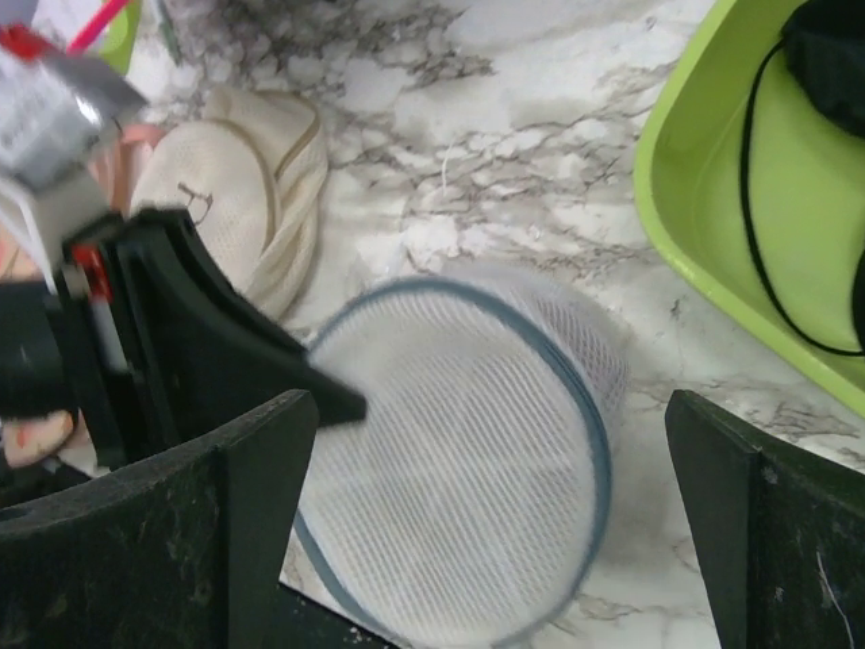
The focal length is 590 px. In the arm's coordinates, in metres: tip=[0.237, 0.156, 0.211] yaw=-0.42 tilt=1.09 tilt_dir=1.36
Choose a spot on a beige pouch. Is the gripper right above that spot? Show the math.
Beige pouch: pixel (241, 188)
Where the gripper would land: (573, 408)
Gap right in the picture ≈ -0.266 m
Gap up in the picture ≈ 0.165 m
Picture right, in the arm's axes = (cos(yaw), sin(yaw)) = (cos(-0.42), sin(-0.42)) = (0.913, -0.408)
Picture up, in the arm's axes = (-sin(yaw), cos(yaw)) = (0.408, 0.913)
Move = gap right * picture right + gap up * picture up = -0.266 * (0.913, -0.408) + 0.165 * (0.408, 0.913) = (-0.176, 0.259) m
Target = tip + move = (0.237, 0.156) + (-0.176, 0.259) = (0.061, 0.415) m
Length of the move = sqrt((-0.176)^2 + 0.259^2) = 0.313 m
Lined up (within 0.02 m)? 0.313 >= 0.02, so no
